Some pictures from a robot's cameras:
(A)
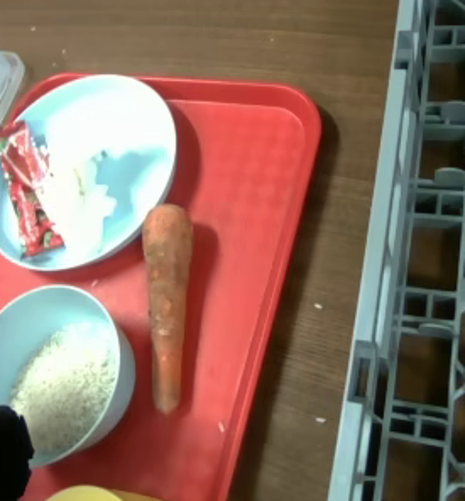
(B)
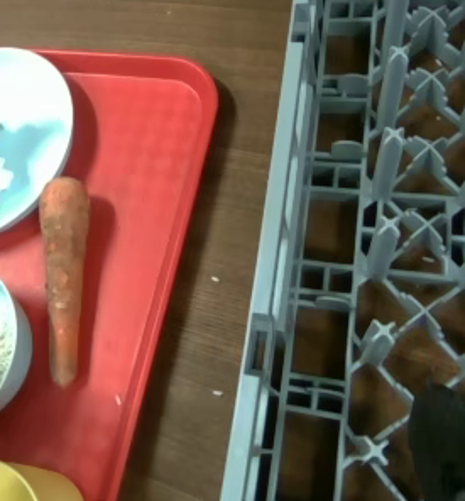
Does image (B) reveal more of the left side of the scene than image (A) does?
no
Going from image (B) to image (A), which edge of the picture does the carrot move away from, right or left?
left
